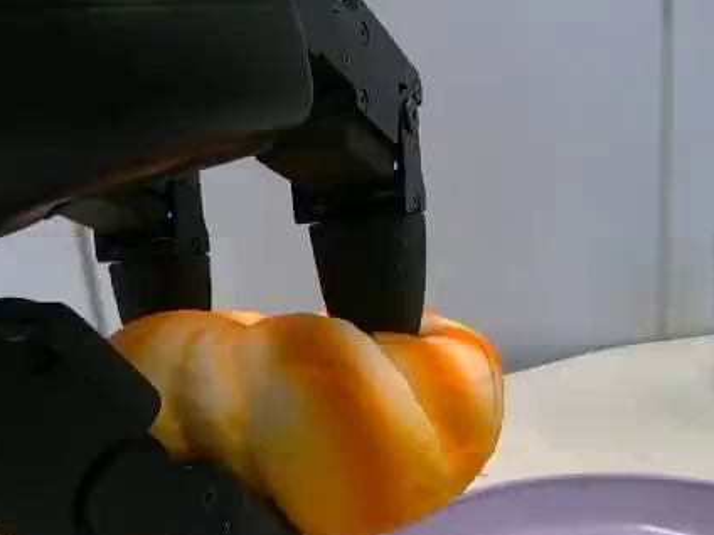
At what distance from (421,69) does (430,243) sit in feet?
0.357

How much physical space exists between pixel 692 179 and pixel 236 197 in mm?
295

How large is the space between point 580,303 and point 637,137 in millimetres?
114

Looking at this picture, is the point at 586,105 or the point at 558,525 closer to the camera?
the point at 558,525

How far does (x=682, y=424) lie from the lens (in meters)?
0.339

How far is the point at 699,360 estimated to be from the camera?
421 millimetres

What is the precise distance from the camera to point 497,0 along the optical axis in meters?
0.407

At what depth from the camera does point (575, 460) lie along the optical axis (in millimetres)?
314

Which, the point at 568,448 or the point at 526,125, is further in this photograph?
the point at 526,125

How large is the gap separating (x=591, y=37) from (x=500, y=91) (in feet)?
0.206

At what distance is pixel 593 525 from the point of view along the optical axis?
9.21 inches

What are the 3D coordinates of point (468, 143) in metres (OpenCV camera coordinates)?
(0.070, -0.078, 0.425)

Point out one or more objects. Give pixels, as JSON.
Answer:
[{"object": "roll", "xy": [329, 409]}]

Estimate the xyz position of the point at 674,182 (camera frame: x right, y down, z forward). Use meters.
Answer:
(0.205, -0.055, 0.440)

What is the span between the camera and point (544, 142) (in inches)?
16.87

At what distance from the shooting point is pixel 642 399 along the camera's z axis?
1.228 ft

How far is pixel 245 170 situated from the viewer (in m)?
0.421

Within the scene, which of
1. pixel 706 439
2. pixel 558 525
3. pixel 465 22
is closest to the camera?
pixel 558 525
